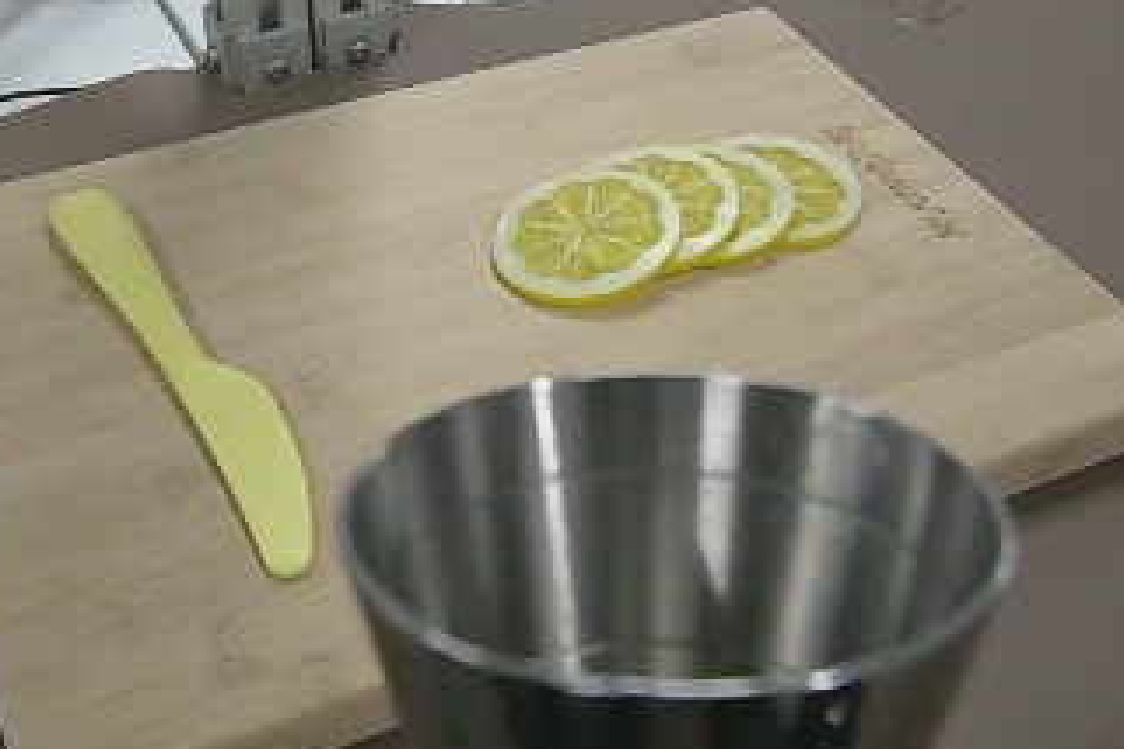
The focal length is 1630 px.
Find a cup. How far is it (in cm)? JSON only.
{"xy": [677, 614], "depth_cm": 15.0}
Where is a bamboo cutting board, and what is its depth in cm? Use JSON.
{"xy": [162, 677], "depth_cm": 37.0}
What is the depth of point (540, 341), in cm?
46.7
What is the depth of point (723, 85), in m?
0.58
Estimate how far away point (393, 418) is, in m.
0.44
